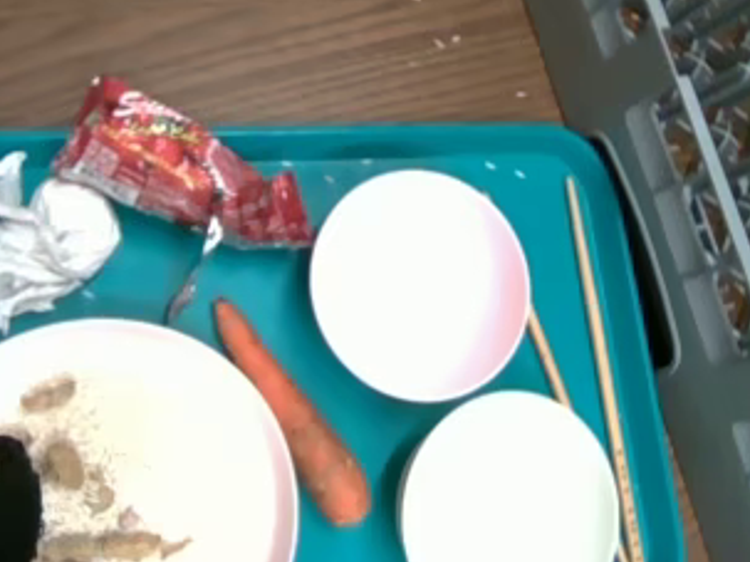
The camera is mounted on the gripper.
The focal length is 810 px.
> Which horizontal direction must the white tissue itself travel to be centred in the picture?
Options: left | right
right
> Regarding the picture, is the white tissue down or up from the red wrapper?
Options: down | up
down
